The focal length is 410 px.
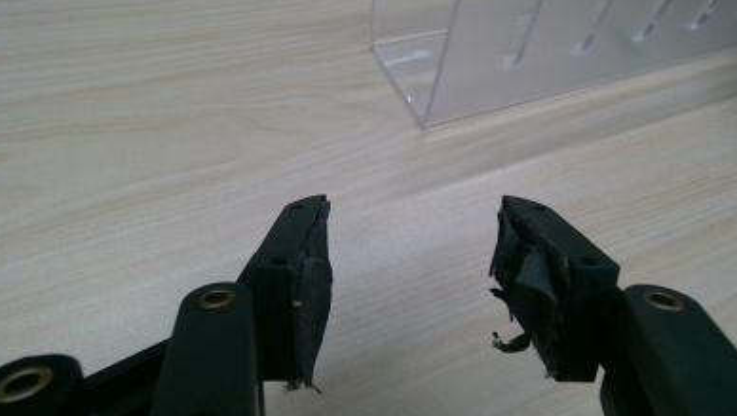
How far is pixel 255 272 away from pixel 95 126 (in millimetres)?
151

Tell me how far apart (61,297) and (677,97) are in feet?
0.99

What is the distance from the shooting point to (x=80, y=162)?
168mm

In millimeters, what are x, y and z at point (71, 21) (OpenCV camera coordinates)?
(-154, -97, 215)

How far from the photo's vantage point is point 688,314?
0.204 feet

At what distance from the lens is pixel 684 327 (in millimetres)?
59

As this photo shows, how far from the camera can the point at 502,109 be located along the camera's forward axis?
0.21 m

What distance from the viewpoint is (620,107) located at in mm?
215

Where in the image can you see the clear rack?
[549,46]

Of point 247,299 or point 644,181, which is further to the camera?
point 644,181

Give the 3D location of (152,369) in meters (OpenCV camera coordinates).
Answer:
(-0.035, 0.026, 0.067)

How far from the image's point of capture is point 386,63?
0.21 meters

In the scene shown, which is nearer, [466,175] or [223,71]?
[466,175]

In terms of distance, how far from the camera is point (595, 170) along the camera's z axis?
0.620 feet

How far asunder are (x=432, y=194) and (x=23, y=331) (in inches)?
5.86

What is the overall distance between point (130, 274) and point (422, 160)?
122mm

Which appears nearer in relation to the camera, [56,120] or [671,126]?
[56,120]

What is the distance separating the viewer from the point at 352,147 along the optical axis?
184 millimetres
